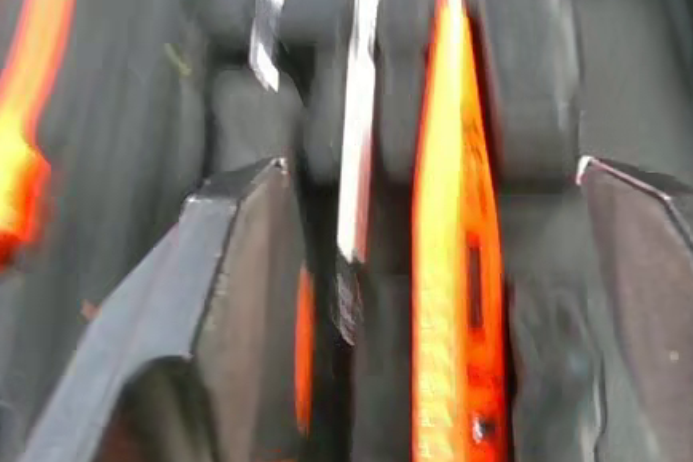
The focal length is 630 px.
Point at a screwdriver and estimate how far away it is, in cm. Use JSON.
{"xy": [459, 384], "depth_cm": 10.3}
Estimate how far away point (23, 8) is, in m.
0.151
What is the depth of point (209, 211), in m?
0.118
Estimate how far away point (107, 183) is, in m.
0.122
